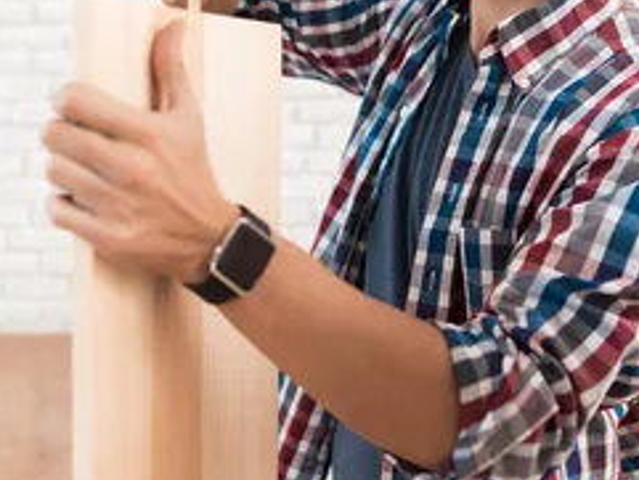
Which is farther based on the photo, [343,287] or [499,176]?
[499,176]

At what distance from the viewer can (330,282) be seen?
2.99 ft

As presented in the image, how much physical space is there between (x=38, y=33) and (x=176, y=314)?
246 centimetres

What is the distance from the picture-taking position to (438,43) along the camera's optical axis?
4.40 feet

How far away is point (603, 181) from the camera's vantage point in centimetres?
103

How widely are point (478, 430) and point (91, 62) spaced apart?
40 centimetres

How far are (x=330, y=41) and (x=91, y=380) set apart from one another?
74 centimetres

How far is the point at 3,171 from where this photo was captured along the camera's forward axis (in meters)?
3.32

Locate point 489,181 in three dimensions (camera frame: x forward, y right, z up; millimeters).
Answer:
(1154, 154, 54)

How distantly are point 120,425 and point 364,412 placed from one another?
0.59 ft

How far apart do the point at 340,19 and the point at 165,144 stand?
714 millimetres

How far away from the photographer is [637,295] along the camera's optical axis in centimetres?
100

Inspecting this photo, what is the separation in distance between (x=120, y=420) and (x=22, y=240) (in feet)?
8.27

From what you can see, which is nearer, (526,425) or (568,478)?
(526,425)

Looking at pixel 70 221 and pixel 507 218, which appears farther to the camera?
pixel 507 218

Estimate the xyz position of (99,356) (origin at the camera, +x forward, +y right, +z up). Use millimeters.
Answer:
(880, -156, -83)

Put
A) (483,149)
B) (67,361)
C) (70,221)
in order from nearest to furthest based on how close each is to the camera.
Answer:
1. (70,221)
2. (483,149)
3. (67,361)

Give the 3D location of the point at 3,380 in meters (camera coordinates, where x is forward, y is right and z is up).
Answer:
(3.15, -0.80, -0.36)

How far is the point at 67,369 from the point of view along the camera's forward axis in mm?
3190

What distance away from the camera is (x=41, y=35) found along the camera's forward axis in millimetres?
3294

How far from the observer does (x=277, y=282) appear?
0.88 meters

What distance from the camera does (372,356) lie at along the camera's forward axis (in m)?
0.92

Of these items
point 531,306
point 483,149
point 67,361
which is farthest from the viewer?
point 67,361
